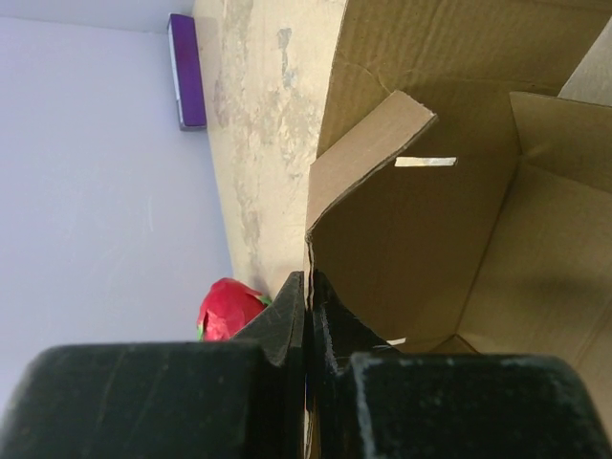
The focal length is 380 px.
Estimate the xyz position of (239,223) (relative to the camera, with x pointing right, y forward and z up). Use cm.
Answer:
(-11.5, 58.3, 1.9)

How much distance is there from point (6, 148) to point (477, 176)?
0.69 metres

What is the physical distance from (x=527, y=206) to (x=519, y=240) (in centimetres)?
1.7

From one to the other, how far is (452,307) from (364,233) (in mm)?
83

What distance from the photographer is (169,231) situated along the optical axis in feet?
2.18

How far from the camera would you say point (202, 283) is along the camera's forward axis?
0.68 meters

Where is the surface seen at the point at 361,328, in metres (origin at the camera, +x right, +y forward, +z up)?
(0.012, 0.090, -0.022)

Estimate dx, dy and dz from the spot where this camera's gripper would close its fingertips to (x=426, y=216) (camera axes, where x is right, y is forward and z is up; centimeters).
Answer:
(5.2, 2.1, 2.6)

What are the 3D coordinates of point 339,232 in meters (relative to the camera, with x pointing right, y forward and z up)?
(0.011, 0.158, 0.001)

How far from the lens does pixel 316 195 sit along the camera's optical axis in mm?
119

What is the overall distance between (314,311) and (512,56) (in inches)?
4.55

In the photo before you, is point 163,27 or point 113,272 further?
point 163,27

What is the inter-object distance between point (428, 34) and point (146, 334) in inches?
25.38

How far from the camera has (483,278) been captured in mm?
200

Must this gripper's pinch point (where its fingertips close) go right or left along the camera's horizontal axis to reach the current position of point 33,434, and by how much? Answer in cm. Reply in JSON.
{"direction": "left", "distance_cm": 2.0}

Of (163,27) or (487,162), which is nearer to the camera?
(487,162)

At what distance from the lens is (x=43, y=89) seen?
1.977 feet

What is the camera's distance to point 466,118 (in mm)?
146

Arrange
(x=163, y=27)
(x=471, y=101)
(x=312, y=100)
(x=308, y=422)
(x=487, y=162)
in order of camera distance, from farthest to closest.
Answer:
(x=163, y=27) → (x=312, y=100) → (x=487, y=162) → (x=471, y=101) → (x=308, y=422)

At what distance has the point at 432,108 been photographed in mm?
138

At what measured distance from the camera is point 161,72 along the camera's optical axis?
68.8 cm

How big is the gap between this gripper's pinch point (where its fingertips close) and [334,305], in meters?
0.04

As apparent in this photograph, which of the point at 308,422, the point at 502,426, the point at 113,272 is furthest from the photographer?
the point at 113,272

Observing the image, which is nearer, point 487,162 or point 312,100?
point 487,162

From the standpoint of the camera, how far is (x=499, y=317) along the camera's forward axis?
193 millimetres

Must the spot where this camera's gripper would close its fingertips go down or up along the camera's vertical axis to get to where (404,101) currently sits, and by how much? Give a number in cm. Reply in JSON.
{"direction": "up", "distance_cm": 5.9}

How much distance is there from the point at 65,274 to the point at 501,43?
66.2 centimetres
